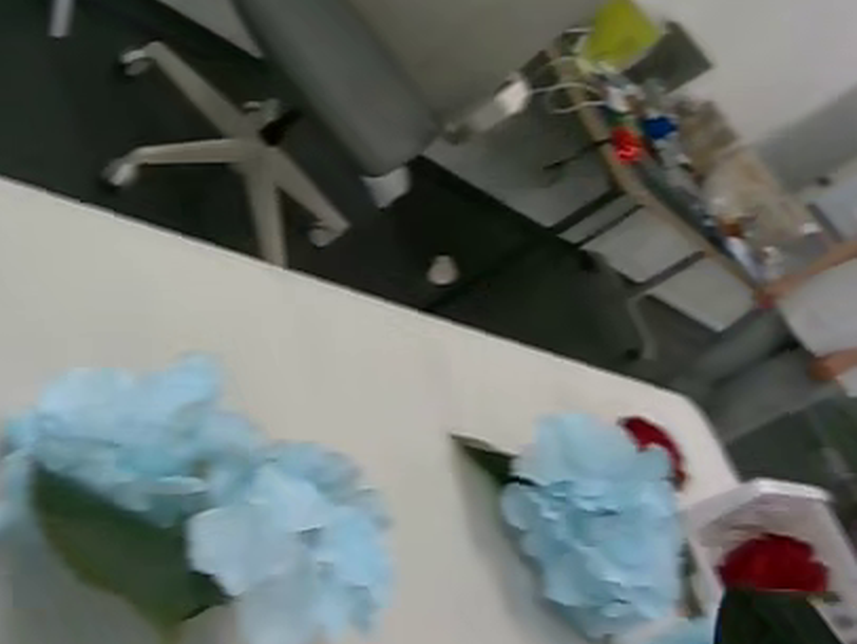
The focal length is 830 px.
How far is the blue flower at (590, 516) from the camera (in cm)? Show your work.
Actual span ≈ 15.4 cm
Edges: (572, 417), (612, 633)
Span in pixels = √((612 - 572)² + (633 - 417)²) = 220 px
Depth = focal length × actual span / span in pixels = 830 × 15.4 / 220 = 58.1 cm
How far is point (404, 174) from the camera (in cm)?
260.6
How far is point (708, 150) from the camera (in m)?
2.918
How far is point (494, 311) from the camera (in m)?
2.763
